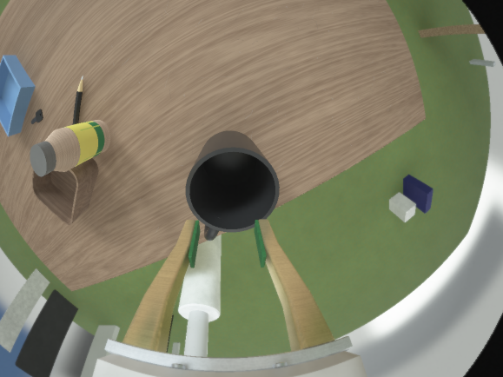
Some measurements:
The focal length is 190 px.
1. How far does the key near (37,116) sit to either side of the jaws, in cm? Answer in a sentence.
Laterally, the key near (37,116) lies away from the gripper tips by 30.2 centimetres to the left.
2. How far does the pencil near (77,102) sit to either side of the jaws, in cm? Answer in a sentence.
Laterally, the pencil near (77,102) lies away from the gripper tips by 19.2 centimetres to the left.
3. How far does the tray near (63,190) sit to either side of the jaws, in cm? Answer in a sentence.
Laterally, the tray near (63,190) lies away from the gripper tips by 27.0 centimetres to the left.
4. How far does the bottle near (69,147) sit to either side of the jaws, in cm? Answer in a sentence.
Laterally, the bottle near (69,147) lies away from the gripper tips by 14.7 centimetres to the left.
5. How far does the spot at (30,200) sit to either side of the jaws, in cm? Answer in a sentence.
Laterally, the spot at (30,200) lies away from the gripper tips by 41.6 centimetres to the left.
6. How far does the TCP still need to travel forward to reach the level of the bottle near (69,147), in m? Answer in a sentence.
Depth-wise, along the approach, the bottle near (69,147) lies in front of the fingers by 0.030 metres.
